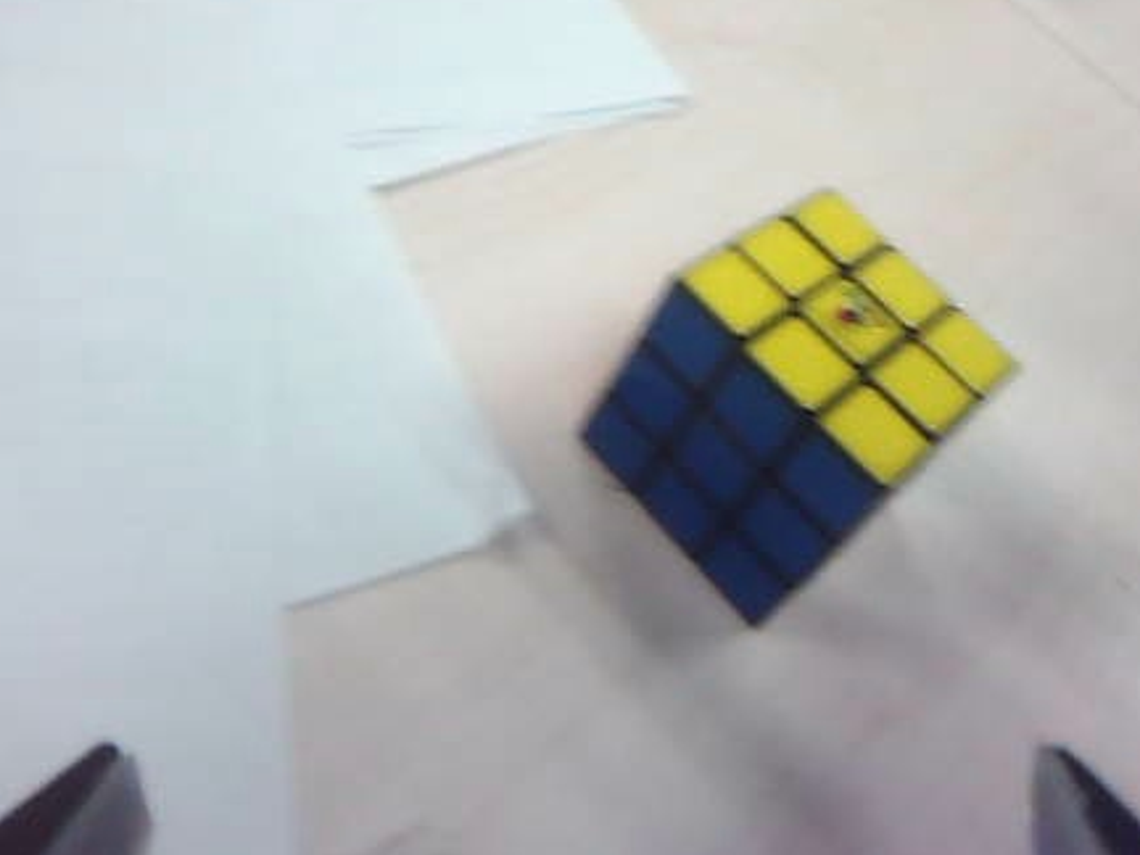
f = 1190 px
length the cube located at (806,368) please
(in mm)
Answer: 78 mm
From this photo, how wide is the cube located at (806,368), in mm?
Answer: 55 mm
Could you estimate how far the cube located at (806,368) is from the camera, in mm?
Answer: 226 mm
